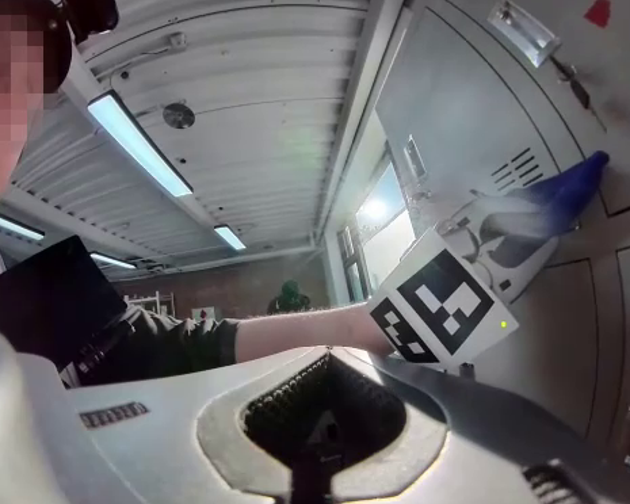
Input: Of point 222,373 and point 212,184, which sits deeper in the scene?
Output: point 212,184
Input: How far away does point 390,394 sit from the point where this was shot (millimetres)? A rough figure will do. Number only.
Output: 63
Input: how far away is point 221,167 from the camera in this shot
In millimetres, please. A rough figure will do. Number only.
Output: 2057
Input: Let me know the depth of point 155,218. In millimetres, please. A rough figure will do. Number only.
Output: 2675
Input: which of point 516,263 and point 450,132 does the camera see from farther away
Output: point 450,132
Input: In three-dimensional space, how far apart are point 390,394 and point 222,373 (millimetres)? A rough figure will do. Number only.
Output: 68
